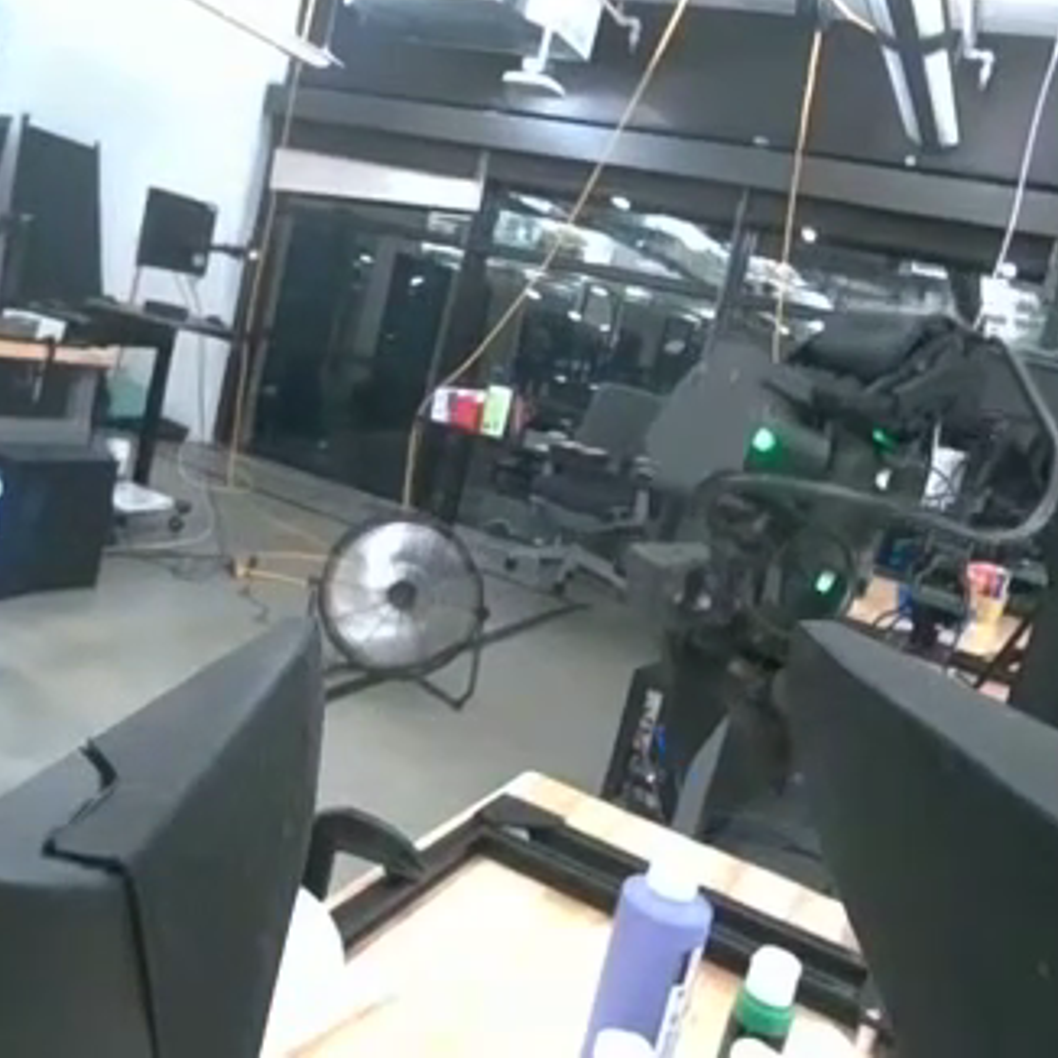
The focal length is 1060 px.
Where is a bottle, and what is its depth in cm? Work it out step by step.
Location: (660, 913)
Endpoints: (608, 951), (696, 974)
Apparent size = √((696 - 608)² + (974 - 951)²) = 91 px
Real size ≈ 4.7 cm
Distance from the camera = focal length · real size / apparent size = 1060 · 4.7 / 91 = 54.7 cm
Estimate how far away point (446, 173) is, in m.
5.490
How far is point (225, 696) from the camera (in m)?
0.083
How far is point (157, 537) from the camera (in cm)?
463.3
